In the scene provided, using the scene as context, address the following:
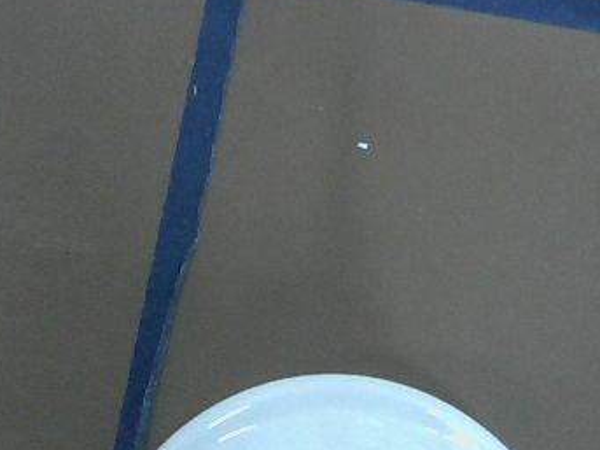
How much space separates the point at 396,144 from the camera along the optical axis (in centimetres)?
20.1

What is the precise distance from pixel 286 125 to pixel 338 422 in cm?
7.3

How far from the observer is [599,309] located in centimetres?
19.7

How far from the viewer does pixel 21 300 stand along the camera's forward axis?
0.200 meters

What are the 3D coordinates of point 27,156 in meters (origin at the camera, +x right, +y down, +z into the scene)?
(-0.068, -0.017, 0.203)

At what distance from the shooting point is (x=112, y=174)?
7.96 inches

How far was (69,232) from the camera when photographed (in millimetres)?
201

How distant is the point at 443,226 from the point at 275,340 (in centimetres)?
5.0

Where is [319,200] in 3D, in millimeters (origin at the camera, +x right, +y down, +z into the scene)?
(5, -6, 200)

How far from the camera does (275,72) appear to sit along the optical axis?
0.203 meters

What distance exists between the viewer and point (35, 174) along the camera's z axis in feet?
0.665

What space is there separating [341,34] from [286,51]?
0.015 m

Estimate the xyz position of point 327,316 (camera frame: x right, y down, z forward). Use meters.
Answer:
(0.007, 0.022, 0.198)

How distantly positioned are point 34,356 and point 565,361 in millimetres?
129

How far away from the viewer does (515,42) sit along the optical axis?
0.665ft

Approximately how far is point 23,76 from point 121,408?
87 millimetres

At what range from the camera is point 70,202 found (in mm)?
202

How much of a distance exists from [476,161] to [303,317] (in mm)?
57
